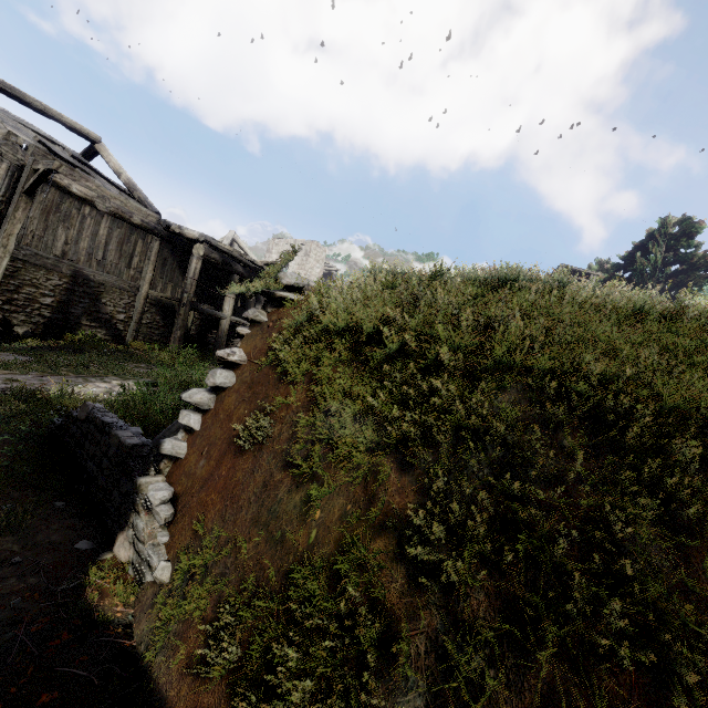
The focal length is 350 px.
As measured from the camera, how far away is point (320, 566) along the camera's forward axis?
201cm

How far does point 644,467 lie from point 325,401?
6.29 feet

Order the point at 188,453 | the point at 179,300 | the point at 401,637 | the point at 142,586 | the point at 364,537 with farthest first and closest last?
the point at 179,300
the point at 188,453
the point at 142,586
the point at 364,537
the point at 401,637

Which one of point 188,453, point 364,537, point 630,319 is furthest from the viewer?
point 188,453

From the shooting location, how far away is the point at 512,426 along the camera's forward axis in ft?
6.70

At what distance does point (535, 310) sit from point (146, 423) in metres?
6.03

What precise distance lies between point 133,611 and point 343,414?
2.21 meters

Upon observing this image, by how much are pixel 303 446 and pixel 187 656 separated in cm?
139

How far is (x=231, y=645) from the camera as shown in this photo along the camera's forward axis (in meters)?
1.99

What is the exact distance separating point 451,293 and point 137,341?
575 inches

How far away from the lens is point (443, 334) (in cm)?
238

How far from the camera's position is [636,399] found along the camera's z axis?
194cm

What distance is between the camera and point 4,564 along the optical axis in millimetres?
2805

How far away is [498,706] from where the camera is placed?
1.37 metres

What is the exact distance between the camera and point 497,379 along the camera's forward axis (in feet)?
7.47

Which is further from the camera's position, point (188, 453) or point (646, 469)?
point (188, 453)

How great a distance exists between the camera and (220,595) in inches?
91.0

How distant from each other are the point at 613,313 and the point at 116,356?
1152 centimetres

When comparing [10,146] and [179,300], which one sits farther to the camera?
[179,300]

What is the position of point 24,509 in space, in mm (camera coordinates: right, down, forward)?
(-3179, 1502, 3420)

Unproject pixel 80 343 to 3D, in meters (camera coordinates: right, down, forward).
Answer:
(-8.31, -0.32, 10.75)

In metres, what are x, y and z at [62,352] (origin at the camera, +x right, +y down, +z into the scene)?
(-7.84, -0.04, 9.52)

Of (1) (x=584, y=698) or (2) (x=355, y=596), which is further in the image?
(2) (x=355, y=596)
